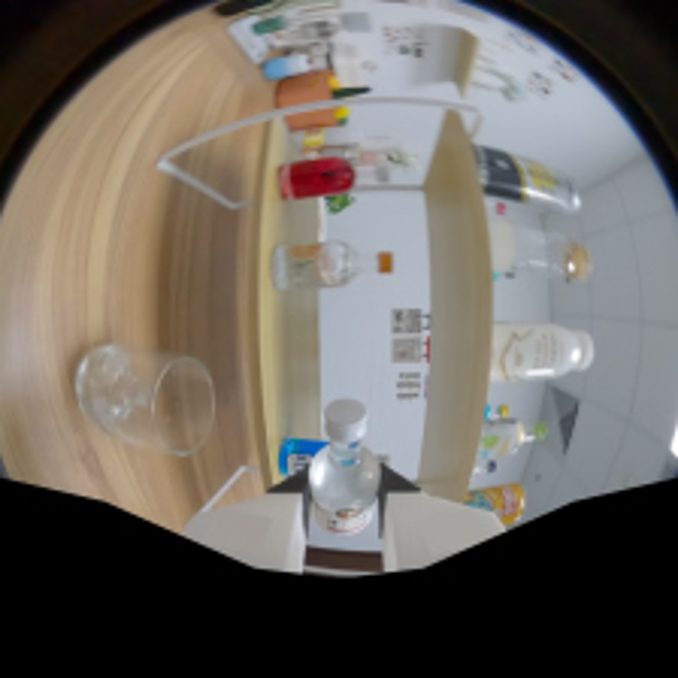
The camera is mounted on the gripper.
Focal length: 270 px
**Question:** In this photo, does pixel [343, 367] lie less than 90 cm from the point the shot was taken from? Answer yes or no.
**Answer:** no

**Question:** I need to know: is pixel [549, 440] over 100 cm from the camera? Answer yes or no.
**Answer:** yes

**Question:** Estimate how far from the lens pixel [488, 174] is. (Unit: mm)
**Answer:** 165 mm

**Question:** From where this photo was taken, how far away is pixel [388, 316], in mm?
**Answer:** 1990 mm

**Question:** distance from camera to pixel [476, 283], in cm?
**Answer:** 16.9 cm

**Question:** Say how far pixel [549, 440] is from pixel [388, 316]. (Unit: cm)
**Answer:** 187.6 cm

